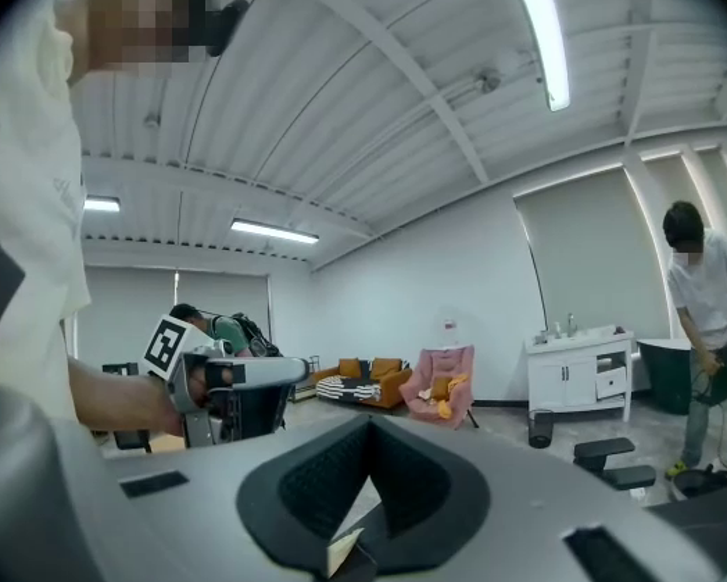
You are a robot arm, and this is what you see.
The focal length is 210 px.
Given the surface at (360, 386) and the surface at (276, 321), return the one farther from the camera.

The surface at (276, 321).

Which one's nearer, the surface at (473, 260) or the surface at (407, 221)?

The surface at (473, 260).

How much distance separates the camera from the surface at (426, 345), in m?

About 2.87 metres.

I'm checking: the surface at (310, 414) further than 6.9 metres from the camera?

No.

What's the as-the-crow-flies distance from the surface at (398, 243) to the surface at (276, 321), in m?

About 2.85 metres.

